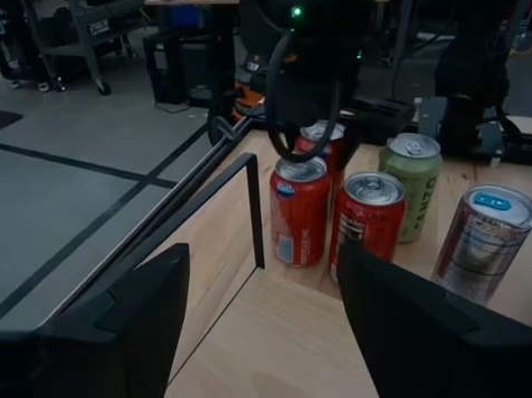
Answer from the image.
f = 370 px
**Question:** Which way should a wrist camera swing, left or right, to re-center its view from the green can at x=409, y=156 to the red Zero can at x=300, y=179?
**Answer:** left

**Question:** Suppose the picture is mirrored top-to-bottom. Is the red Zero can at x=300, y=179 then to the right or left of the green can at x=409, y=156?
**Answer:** left

